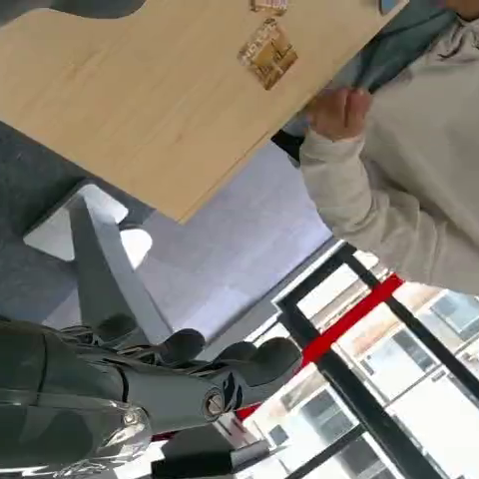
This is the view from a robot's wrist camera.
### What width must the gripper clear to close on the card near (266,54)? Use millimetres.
About 53 millimetres.

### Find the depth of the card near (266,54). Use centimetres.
Approximately 49.8 centimetres.

